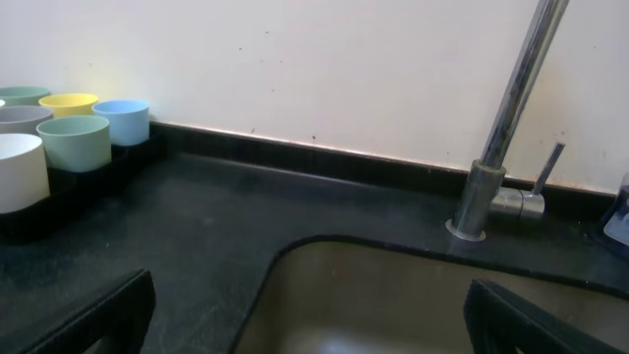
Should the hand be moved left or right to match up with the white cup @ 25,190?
That's left.
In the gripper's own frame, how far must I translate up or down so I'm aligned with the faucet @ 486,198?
It's 11.4 cm down in the gripper's frame.
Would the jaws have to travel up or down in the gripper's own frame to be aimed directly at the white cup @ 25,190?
Move the gripper down.
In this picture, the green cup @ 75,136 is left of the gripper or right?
Left!
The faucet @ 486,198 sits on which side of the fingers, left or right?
My answer: right.
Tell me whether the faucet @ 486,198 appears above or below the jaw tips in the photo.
The faucet @ 486,198 appears above the jaw tips in the photo.
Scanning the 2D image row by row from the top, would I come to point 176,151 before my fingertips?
Yep.
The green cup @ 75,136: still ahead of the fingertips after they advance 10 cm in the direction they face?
Yep.
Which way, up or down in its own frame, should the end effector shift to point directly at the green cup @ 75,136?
The gripper should go down.
